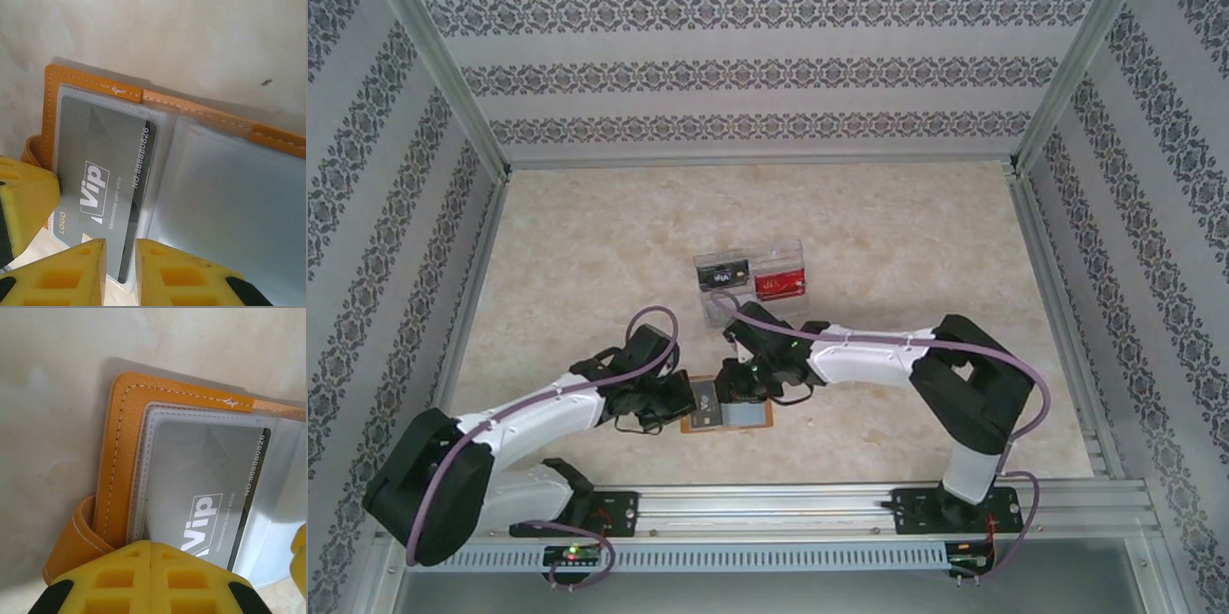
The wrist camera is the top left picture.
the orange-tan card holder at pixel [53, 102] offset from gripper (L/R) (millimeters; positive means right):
-35
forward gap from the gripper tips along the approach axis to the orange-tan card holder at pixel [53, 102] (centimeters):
6.2
